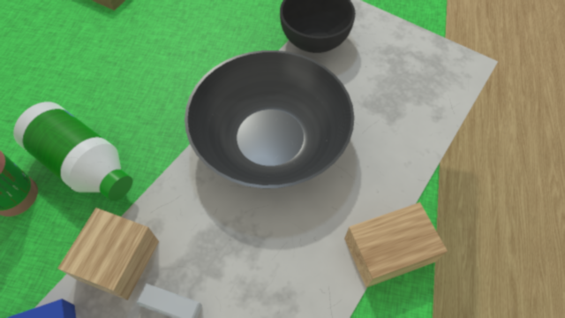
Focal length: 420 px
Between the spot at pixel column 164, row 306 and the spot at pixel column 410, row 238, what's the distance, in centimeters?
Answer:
~23.1 cm
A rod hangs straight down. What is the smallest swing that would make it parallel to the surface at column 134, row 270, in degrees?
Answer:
~0°
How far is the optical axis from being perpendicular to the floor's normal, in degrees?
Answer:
~60°
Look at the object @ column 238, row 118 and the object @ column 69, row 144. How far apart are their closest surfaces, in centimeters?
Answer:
~6.9 cm
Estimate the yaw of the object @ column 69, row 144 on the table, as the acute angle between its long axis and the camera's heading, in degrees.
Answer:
~54°
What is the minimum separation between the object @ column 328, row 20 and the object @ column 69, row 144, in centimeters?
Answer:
~24.2 cm
